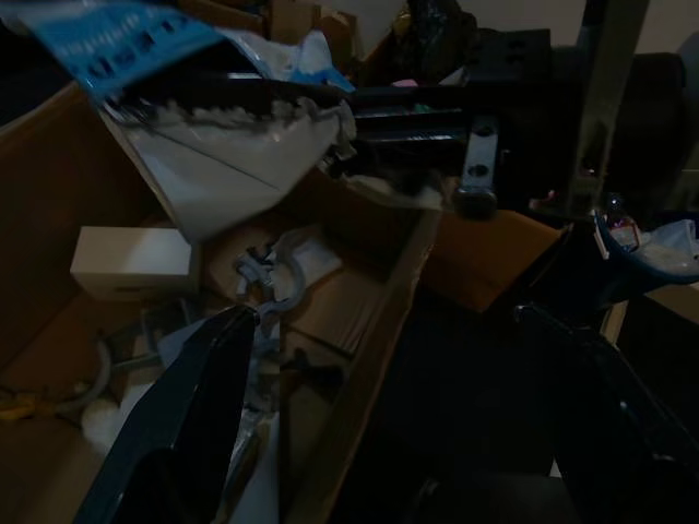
(1) What is the distance between the camera and the small white carton at pixel (133, 262)?
Solution: 33.0 cm.
(2) From this vantage point, how far off is the surface at (37, 331)?
Solution: 35.0 cm.
(3) which is deeper the surface at (461, 38) or the surface at (125, 261)
Solution: The surface at (461, 38).
(4) Say whether the surface at (311, 233) is located less than 30 cm from the camera that shot this. Yes or no?
Solution: No.
(5) Depth to the surface at (336, 329), please.
Solution: 38.8 cm.
(6) Depth of the surface at (79, 459) from the viewer?
Solution: 31.3 cm.
